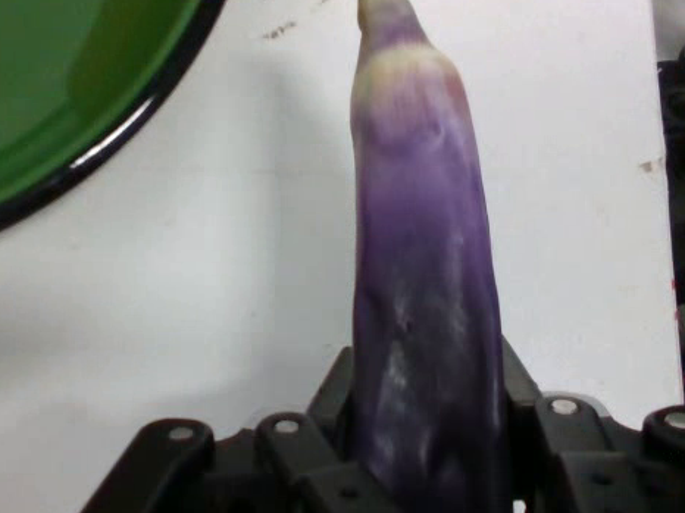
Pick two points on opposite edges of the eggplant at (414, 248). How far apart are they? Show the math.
Actual size ≈ 2.4 cm
Edge pixels: (357, 252), (489, 243)
Size in the image = √((489 − 357)² + (252 − 243)²) = 132 px
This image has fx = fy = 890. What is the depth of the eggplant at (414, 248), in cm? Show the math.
Distance from the camera = focal length × actual size ÷ size in the image = 890 × 2.4 ÷ 132 = 16.2 cm
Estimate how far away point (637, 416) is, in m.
0.215
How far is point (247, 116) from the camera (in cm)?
22.4
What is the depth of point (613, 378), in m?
0.218
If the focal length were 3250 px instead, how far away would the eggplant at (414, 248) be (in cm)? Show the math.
Distance from the camera = focal length × actual size ÷ size in the image = 3250 × 2.4 ÷ 132 = 59.1 cm
